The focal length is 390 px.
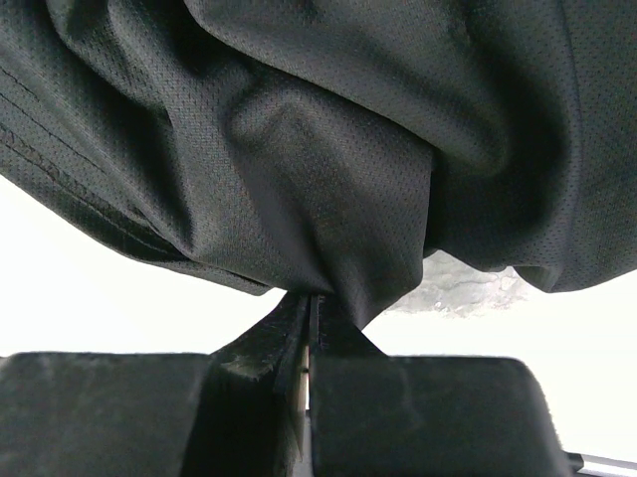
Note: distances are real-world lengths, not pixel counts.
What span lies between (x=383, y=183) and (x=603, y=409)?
7.25 inches

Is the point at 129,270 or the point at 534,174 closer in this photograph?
the point at 534,174

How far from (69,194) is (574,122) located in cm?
14.8

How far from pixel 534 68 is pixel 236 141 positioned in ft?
0.251

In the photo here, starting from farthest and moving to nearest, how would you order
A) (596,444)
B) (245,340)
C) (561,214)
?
(596,444) > (561,214) > (245,340)

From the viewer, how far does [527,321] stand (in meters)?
0.161

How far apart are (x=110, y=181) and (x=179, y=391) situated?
0.107 m

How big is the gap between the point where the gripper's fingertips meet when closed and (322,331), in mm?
59

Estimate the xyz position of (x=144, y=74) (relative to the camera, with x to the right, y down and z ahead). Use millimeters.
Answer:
(-46, -41, 98)

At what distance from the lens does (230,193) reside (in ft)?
0.352

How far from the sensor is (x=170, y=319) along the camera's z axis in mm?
167

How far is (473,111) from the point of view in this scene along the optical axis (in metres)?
0.104

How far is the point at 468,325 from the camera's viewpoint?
16.3cm

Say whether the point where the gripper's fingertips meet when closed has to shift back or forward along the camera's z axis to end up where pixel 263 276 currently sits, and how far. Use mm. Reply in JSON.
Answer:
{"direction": "back", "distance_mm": 26}

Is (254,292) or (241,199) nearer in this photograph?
(241,199)

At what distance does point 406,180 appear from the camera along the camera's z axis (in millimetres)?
110

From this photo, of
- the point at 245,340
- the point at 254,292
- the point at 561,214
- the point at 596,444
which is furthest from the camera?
the point at 596,444

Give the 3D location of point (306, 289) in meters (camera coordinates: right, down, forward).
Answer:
(-0.006, 0.017, 0.122)

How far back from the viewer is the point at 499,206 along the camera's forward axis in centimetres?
11.5

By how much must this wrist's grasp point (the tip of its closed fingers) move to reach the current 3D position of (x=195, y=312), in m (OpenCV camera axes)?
(-0.050, 0.014, 0.015)

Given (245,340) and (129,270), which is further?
(129,270)

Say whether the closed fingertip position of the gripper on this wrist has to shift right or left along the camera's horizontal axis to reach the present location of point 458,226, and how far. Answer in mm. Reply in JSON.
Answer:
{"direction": "right", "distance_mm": 47}

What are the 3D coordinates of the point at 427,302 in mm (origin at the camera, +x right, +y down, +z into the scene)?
(40, 27, 156)

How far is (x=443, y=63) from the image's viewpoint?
98 mm

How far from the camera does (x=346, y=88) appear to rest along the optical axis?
98 millimetres

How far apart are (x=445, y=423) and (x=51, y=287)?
7.01 inches

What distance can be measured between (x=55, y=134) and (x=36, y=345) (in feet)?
0.396
